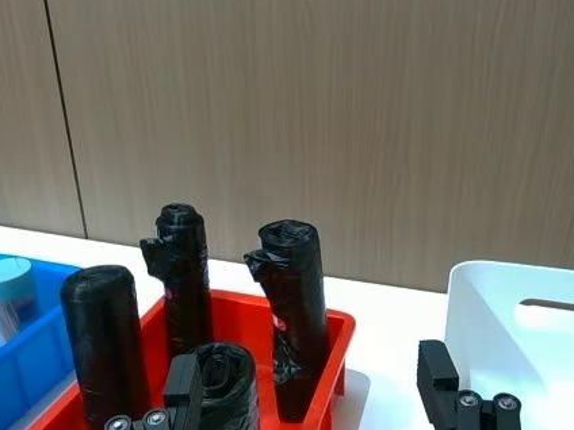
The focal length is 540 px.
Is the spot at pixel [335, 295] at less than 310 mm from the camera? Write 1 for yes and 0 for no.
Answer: 0
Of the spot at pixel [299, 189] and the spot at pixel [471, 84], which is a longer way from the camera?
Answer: The spot at pixel [299, 189].
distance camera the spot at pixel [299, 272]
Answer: 390 mm.
